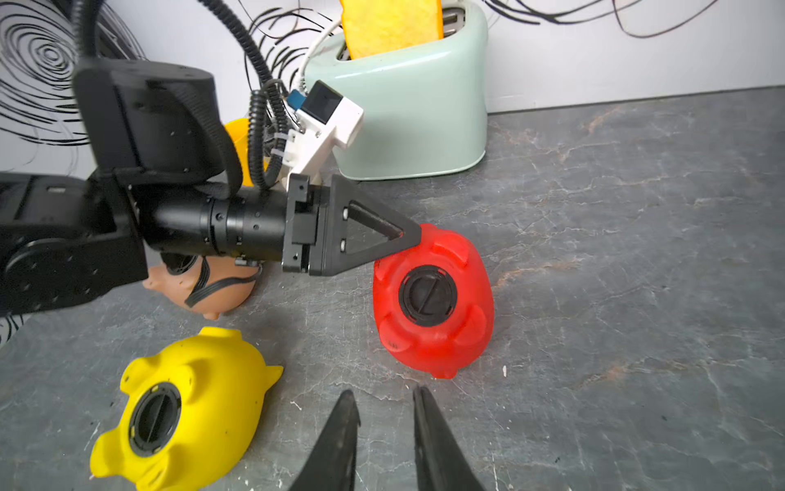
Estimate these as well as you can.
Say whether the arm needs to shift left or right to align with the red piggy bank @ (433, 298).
right
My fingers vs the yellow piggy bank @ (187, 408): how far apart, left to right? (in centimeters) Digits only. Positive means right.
-14.8
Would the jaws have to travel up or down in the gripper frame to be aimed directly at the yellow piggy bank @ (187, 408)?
down
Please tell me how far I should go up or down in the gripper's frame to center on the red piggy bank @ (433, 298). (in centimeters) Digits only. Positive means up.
-3.8
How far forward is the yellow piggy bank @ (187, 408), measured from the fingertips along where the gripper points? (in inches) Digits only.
2.7
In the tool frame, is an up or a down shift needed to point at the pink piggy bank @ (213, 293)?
down
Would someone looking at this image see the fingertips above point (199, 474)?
yes
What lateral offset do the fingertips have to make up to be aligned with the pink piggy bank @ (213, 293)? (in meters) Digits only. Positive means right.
-0.194
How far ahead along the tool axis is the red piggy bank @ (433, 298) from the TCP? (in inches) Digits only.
4.2
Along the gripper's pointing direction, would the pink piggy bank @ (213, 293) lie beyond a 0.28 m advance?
no
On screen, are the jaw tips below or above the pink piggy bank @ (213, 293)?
below
